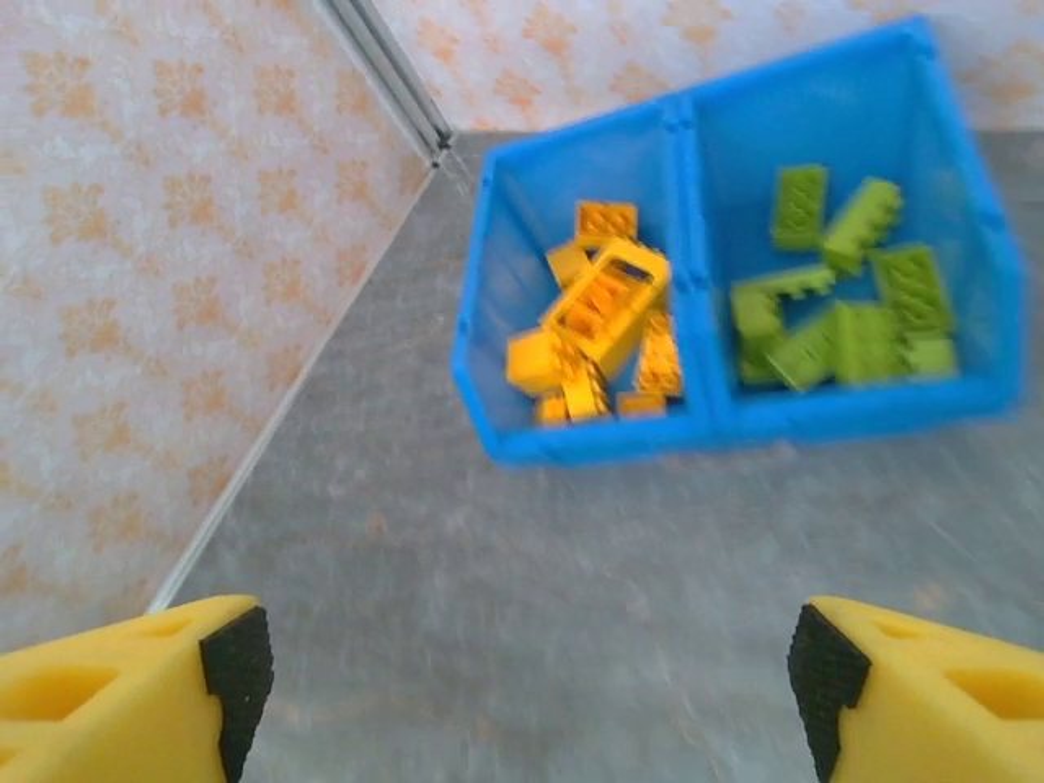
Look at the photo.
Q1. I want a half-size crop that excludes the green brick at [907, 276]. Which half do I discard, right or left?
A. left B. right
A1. B

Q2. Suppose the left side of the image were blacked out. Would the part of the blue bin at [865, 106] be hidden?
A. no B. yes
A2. A

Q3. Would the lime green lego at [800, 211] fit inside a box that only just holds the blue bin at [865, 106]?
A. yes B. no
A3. A

